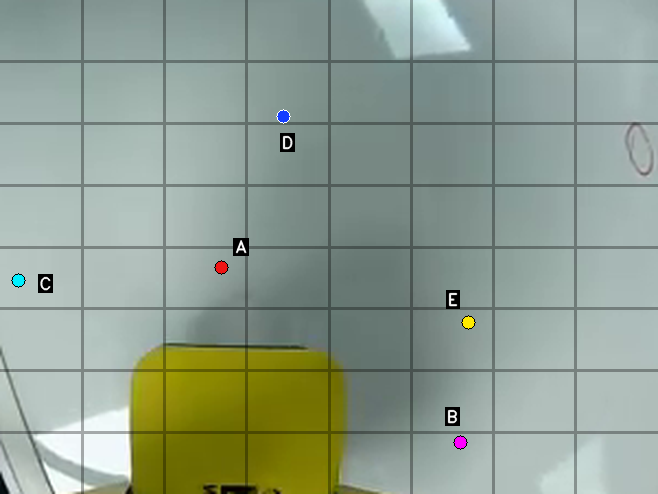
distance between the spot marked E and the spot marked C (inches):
7
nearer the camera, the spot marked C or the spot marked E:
spot marked C
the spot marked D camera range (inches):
7
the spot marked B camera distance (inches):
7
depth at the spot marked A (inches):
6
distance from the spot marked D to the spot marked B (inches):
6
